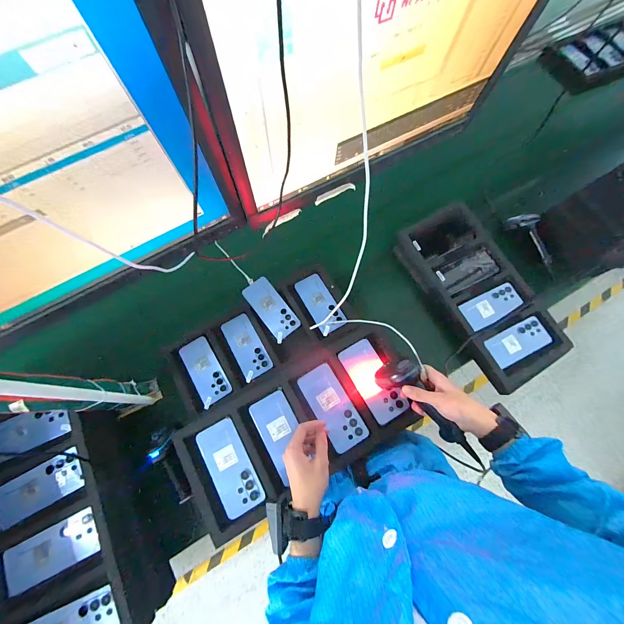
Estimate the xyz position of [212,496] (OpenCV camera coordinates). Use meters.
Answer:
(-0.191, 0.352, 0.539)

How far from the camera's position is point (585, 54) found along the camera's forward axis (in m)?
1.084

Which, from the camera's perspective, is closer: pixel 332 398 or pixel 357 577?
pixel 357 577

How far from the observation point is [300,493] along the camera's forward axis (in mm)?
428

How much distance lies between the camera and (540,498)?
36.6 centimetres

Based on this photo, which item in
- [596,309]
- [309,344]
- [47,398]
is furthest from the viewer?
[596,309]

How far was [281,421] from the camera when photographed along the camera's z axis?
57.8cm

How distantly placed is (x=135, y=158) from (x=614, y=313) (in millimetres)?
2162

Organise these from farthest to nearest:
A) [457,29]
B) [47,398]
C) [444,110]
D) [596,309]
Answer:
[596,309] → [47,398] → [444,110] → [457,29]

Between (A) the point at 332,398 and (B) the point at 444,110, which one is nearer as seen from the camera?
(B) the point at 444,110

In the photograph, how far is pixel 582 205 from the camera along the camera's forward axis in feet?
2.615

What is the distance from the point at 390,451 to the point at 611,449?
1.263 meters

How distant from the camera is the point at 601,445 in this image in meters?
1.164

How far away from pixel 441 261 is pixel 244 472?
712 millimetres

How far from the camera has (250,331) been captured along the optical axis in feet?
2.497

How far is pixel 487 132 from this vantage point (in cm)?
157.4

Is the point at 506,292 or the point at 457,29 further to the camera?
the point at 506,292

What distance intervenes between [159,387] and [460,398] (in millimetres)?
699

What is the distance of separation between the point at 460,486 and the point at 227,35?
50.7 cm

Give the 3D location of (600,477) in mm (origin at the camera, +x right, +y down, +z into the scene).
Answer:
(1180, 678, 1155)

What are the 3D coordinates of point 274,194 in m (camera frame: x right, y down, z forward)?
(-0.046, -0.144, 0.343)

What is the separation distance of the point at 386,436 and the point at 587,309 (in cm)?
164.1

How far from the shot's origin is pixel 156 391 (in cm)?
72.8
